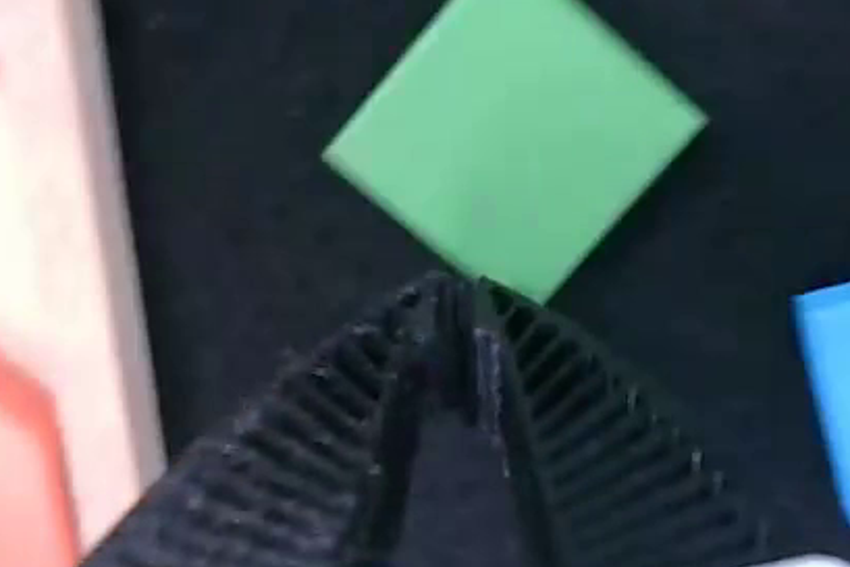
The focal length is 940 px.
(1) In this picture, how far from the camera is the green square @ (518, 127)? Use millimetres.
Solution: Somewhere near 121 millimetres.
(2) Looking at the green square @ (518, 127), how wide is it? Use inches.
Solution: The green square @ (518, 127): about 1.4 inches.
